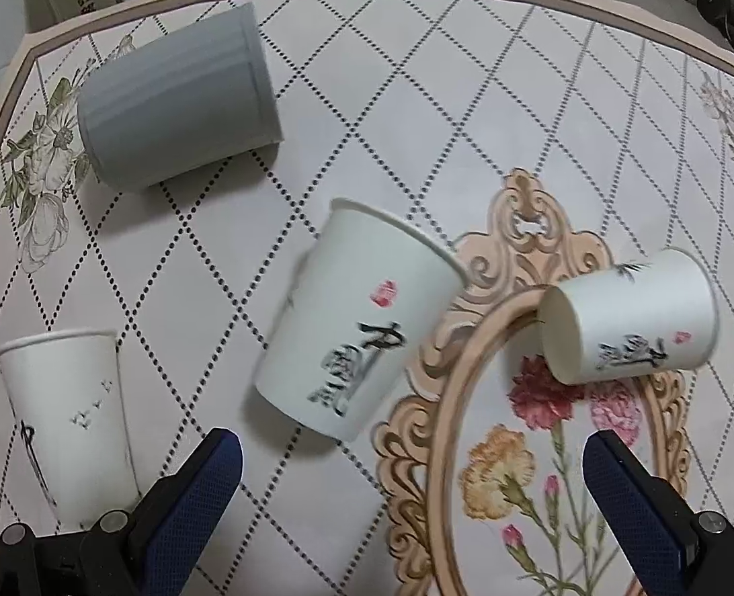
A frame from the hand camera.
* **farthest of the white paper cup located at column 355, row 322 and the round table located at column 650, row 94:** the round table
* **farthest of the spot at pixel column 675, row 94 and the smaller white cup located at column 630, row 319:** the spot at pixel column 675, row 94
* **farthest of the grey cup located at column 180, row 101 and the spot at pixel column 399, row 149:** the spot at pixel column 399, row 149
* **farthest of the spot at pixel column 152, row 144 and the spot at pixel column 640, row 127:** the spot at pixel column 640, row 127
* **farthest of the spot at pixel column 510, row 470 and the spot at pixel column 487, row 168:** the spot at pixel column 487, row 168
